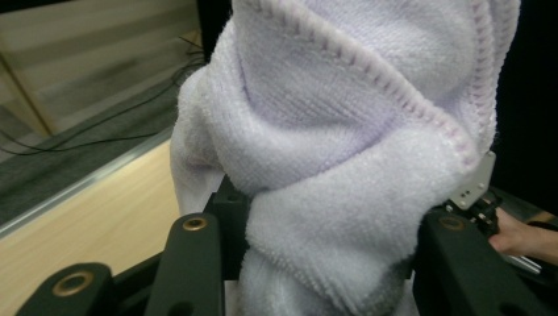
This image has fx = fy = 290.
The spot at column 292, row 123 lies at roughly 3in from the camera.
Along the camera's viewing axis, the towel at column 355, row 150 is 3in out.
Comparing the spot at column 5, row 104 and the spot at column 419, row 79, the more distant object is the spot at column 5, row 104.
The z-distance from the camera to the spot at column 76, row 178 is 48in.
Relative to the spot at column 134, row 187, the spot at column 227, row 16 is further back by 33in.
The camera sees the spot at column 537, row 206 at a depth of 53in.
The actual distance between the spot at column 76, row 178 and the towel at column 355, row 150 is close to 58in.
